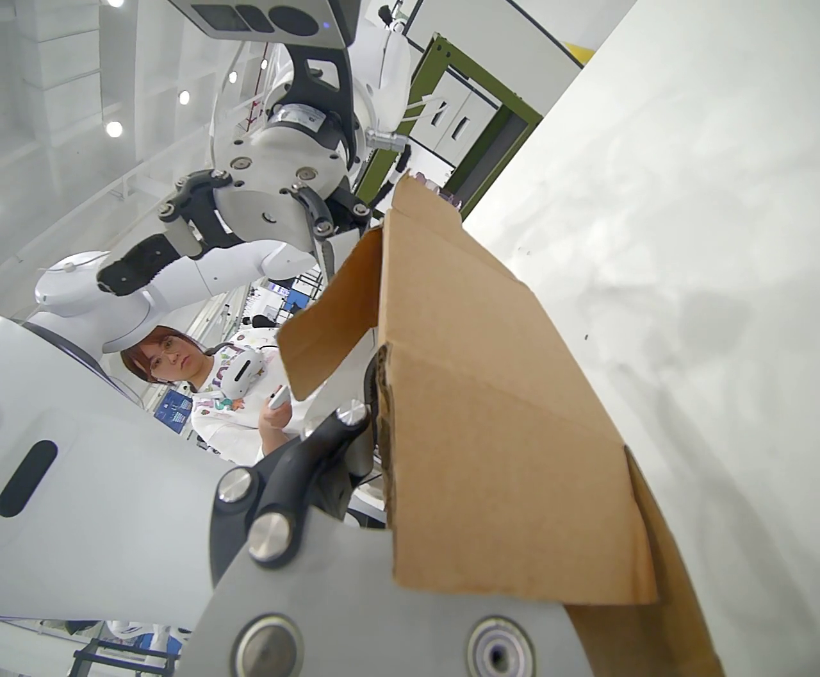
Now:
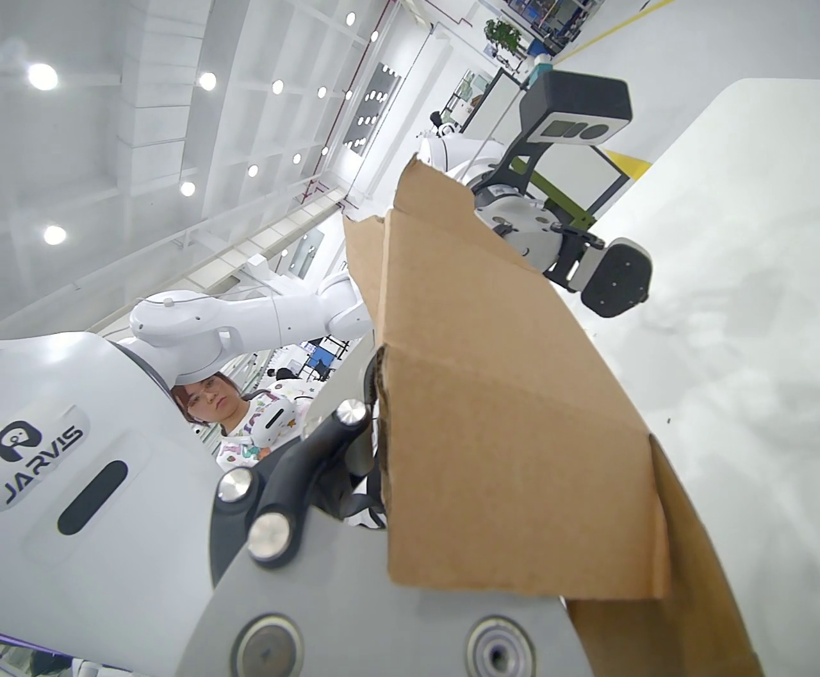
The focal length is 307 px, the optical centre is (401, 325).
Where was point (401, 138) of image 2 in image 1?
hidden
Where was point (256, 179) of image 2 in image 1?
[190, 107]
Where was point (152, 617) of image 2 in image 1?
[119, 574]
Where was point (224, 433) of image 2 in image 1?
[193, 390]
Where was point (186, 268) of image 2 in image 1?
[132, 222]
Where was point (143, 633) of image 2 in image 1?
[114, 590]
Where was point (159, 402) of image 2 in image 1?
[78, 376]
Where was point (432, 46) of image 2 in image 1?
out of view
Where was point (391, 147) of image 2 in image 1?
hidden
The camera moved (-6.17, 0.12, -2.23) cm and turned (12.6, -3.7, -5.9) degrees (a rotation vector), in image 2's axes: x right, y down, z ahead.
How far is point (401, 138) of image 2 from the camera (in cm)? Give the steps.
Match in image 1: hidden, so can't triangulate
Estimated depth ≈ 588.9 cm
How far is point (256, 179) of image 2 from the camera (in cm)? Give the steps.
Match in image 1: (190, 107)
Lens distortion: too large to triangulate
Estimated depth ≈ 579.4 cm
